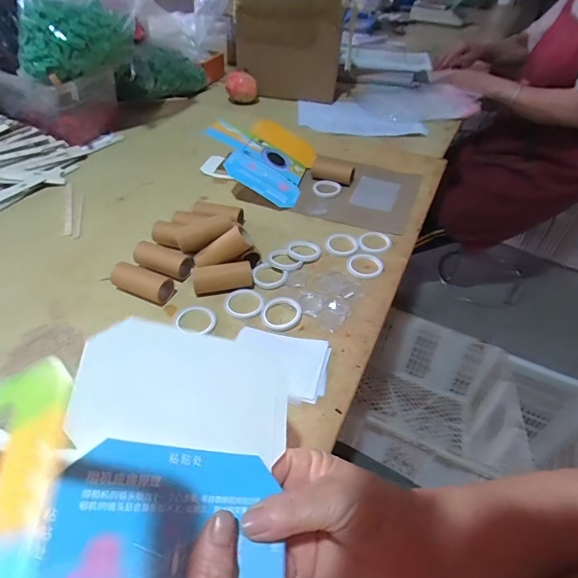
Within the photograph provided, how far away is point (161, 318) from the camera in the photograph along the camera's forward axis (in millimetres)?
472

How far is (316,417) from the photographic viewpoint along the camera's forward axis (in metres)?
0.381

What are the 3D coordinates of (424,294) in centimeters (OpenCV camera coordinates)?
(55.4, 2.2, 162.9)

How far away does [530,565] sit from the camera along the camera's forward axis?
0.926 ft

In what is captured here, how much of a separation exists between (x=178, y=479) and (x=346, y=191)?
57.6cm

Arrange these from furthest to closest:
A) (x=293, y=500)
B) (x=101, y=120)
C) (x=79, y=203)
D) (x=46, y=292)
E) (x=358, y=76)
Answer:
1. (x=358, y=76)
2. (x=101, y=120)
3. (x=79, y=203)
4. (x=46, y=292)
5. (x=293, y=500)

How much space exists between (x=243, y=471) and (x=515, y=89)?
4.270 ft

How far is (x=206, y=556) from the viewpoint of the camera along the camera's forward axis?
193 mm

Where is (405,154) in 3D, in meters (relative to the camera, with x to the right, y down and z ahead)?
(0.229, -0.262, 0.780)

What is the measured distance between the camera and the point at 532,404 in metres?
1.025

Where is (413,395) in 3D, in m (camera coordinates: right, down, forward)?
(0.317, 0.271, 1.015)

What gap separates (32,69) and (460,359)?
108.7 centimetres

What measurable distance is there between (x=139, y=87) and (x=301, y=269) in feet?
2.013

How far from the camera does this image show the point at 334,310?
1.566 ft

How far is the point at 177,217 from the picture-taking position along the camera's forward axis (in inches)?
22.69

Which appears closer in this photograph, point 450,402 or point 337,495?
point 337,495

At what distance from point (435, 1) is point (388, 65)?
0.915 meters

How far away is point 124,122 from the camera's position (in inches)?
32.70

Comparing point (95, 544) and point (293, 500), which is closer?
point (95, 544)

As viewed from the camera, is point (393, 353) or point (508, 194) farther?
point (508, 194)

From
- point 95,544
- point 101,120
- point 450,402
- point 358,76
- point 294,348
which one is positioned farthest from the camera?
point 358,76

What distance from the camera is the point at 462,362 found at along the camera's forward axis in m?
1.024

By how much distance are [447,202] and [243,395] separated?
1.148m
